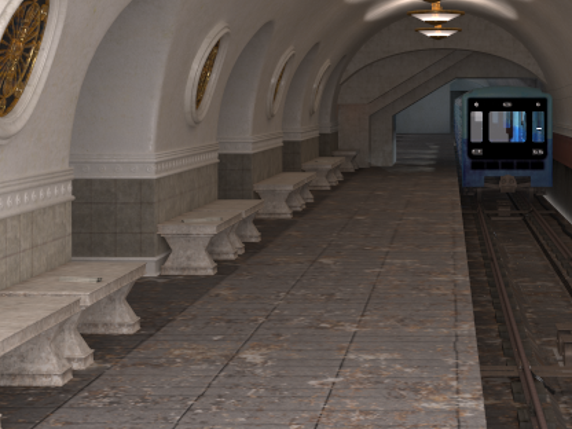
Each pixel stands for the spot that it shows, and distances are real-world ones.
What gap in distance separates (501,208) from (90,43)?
2203 cm

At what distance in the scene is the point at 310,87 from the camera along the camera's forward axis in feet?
80.8

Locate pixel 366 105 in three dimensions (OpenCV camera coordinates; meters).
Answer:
(2.12, -2.89, 32.14)

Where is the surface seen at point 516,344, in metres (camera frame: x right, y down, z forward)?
(2.51, 1.41, 13.27)

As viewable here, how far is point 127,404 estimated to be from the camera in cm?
723

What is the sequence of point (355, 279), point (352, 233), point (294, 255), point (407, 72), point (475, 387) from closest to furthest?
point (475, 387), point (355, 279), point (294, 255), point (352, 233), point (407, 72)

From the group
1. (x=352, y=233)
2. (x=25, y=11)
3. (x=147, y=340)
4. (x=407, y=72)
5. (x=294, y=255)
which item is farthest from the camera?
(x=407, y=72)

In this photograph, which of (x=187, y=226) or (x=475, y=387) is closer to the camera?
(x=475, y=387)

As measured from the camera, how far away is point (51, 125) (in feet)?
29.9

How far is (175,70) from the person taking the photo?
1258 centimetres

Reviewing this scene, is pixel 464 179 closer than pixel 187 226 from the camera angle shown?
No

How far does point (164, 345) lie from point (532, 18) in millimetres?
16042

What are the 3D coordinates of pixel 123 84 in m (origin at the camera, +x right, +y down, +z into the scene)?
(-1.61, -1.30, 12.25)

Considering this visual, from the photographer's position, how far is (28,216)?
28.7ft

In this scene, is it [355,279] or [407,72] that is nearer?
[355,279]

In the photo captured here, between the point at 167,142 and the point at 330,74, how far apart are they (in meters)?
17.2

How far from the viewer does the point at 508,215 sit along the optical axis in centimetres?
3038

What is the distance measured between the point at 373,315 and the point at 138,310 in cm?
199

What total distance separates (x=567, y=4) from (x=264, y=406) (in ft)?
41.0

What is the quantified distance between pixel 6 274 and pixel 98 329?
125 cm

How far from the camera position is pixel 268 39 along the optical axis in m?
17.4

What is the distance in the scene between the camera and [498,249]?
74.4 ft

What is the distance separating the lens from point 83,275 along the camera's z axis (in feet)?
29.2
